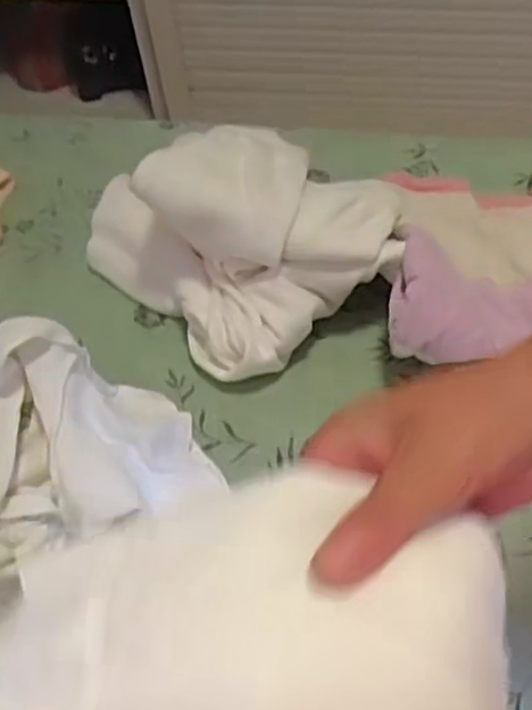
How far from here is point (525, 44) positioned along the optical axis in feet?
4.864

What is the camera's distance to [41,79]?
1.786 meters

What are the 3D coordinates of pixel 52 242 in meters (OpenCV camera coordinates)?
(-0.232, -0.121, 0.895)

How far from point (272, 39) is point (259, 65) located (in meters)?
0.051

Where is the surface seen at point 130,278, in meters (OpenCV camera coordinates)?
(-0.137, -0.077, 0.820)

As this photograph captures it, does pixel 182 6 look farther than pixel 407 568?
Yes

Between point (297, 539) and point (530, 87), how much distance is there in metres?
1.487

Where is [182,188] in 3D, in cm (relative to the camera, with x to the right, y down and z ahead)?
(-6.9, -13.9, 68.0)

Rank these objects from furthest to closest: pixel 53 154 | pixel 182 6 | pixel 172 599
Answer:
pixel 182 6 → pixel 53 154 → pixel 172 599

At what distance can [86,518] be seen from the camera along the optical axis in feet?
1.951

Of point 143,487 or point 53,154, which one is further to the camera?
point 53,154

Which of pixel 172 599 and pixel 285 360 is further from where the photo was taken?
pixel 285 360

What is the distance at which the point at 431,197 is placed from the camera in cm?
79.4

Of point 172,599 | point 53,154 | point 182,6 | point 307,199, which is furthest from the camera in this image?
point 182,6

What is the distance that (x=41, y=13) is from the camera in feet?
5.324

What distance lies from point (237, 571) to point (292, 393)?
0.481 m

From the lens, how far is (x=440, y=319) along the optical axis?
63.1 cm

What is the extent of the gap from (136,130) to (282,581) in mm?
824

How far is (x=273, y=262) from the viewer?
2.310 ft

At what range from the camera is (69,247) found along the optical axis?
2.920 ft

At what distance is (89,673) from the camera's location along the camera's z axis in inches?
9.28

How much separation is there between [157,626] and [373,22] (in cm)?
147.8

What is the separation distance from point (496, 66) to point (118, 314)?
1035 mm
